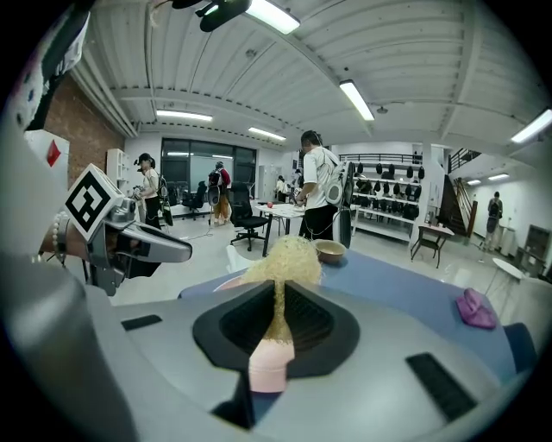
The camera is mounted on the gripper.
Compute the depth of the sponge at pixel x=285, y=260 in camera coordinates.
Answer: 0.12 m
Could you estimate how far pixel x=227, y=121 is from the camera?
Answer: 3.02 m
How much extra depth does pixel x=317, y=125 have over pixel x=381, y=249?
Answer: 0.94 m
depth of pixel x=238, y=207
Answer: 2.09 m
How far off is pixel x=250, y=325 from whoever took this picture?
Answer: 0.07 m
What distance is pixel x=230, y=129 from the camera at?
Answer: 3.62 m
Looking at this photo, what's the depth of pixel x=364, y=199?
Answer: 2.86 m
